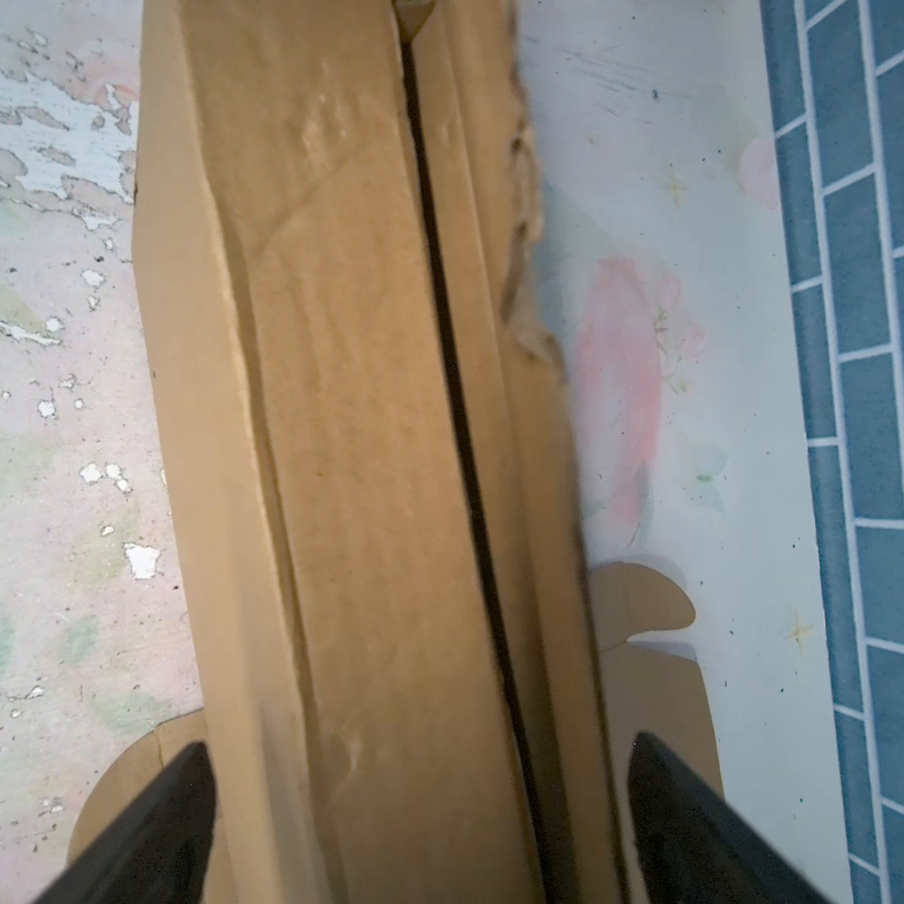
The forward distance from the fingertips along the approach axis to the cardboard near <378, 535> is 0.017 meters.
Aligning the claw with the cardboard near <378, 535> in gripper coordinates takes 0.005 meters to the left and 0.036 meters up.
